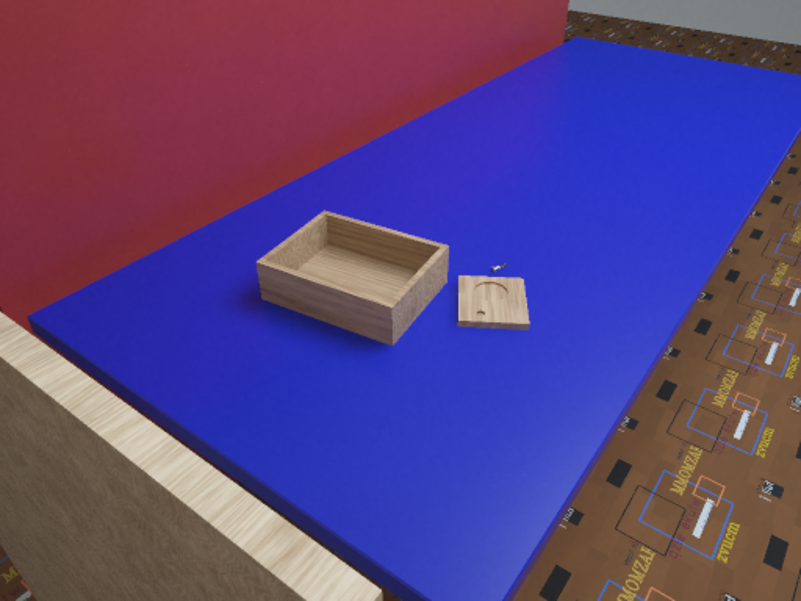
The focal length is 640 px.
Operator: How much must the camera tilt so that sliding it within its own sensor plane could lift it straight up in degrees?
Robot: 37
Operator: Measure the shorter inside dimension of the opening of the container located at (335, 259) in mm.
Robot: 137
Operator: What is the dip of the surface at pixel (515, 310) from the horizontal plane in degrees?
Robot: 0
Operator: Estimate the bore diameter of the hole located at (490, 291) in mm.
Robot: 44
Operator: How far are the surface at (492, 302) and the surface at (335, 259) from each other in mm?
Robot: 236
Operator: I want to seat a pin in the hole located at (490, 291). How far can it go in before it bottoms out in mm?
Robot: 4
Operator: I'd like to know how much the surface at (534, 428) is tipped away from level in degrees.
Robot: 0
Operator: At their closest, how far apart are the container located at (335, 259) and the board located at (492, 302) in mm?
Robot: 15
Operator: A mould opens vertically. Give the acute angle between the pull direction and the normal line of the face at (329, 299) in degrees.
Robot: 90
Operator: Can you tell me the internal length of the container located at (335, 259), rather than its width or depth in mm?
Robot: 182
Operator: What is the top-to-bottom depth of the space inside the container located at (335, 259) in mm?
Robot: 50
